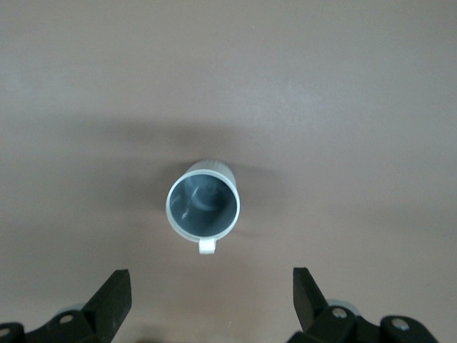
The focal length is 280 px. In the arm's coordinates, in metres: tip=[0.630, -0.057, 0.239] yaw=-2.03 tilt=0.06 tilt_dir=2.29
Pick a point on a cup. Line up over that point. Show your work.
Cup: at (202, 207)
Where the gripper would land: (225, 184)
Gap right in the image ≈ -0.035 m
Gap up in the image ≈ -0.034 m
Image right, in the arm's axes = (cos(yaw), sin(yaw)) = (cos(-2.03), sin(-2.03)) = (-0.443, -0.896)
Image up, in the arm's axes = (-sin(yaw), cos(yaw)) = (0.896, -0.443)
Move = gap right · image right + gap up · image up = -0.035 · (-0.443, -0.896) + (-0.034) · (0.896, -0.443) = (-0.015, 0.046) m
Target = tip + move = (0.630, -0.057) + (-0.015, 0.046) = (0.615, -0.011) m
Length of the move = √((-0.015)² + 0.046²) = 0.048 m
Lined up before moving (within 0.02 m)? 0.048 ≥ 0.02, so no
